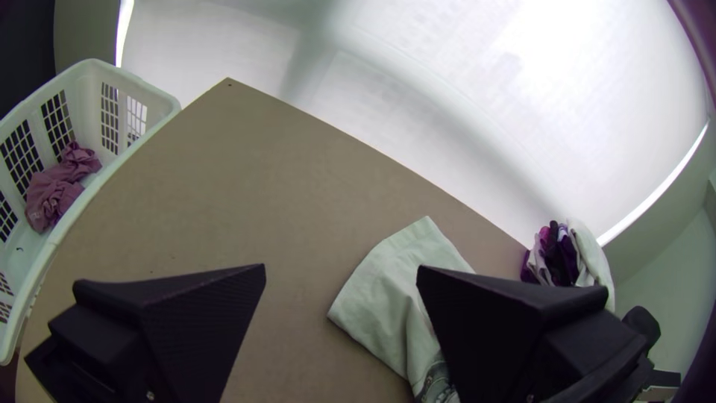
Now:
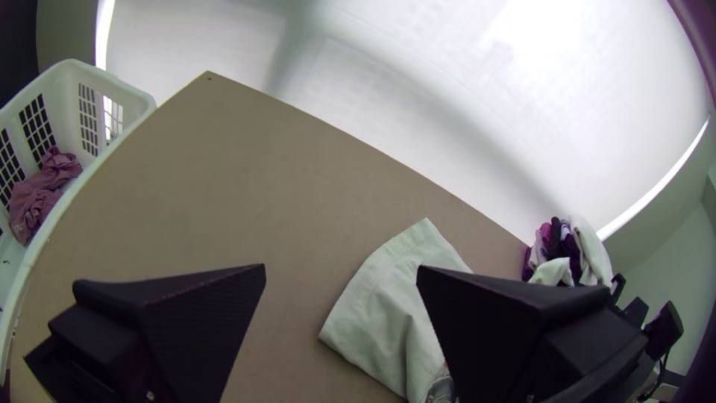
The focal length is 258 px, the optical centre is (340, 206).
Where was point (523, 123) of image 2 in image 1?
[520, 130]
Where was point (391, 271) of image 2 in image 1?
[394, 260]
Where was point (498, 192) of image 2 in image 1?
[498, 196]
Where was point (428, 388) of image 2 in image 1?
[427, 369]
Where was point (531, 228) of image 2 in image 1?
[530, 231]
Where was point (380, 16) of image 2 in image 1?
[386, 31]
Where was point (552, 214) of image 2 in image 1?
[550, 218]
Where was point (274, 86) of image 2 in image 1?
[289, 94]
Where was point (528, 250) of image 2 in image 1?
[527, 252]
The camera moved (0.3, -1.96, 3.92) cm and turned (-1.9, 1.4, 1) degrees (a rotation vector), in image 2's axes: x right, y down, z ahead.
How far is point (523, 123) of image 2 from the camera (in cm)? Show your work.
In image 1: (520, 130)
Lens distortion: too large to triangulate
Estimated depth ≈ 46.3 cm
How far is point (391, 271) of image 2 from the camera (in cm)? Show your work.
In image 1: (394, 260)
Lens distortion: small
With the camera's turn undone = (394, 260) rotated by (1.9, -1.4, -1) degrees = (388, 250)
Disparity in y = 250 − 271 = -21 px
Pixels from centre = 250 − 206 = 44 px
Depth = (focal length × move down − pixels from centre × move ahead) ÷ disparity = (258 × (-1.96) − 44 × 3.92) ÷ (-21) = (-505.68 − 172.48) ÷ (-21) = -678.16 ÷ (-21) = 32.3 cm
